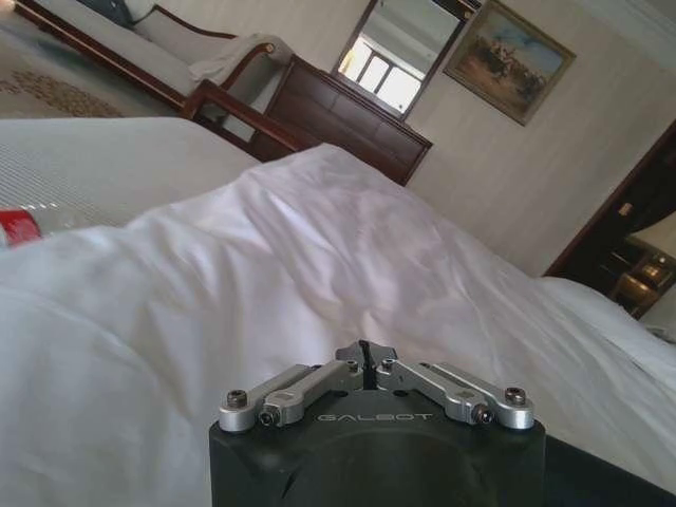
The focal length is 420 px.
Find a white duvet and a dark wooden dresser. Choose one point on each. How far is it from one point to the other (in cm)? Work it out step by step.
White duvet: pixel (130, 326), depth ≈ 20.9 cm
Dark wooden dresser: pixel (315, 106), depth ≈ 294.3 cm
Difference in the image plane ≈ 111.9 cm
Depth difference = 294.3 − 20.9 = 273.4 cm
Straight-line distance = √(difference in the image plane² + depth difference²) = √(111.9² + 273.4²) = 295.4 cm
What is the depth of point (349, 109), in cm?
294.3
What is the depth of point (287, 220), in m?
0.532
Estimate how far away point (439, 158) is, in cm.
346.8
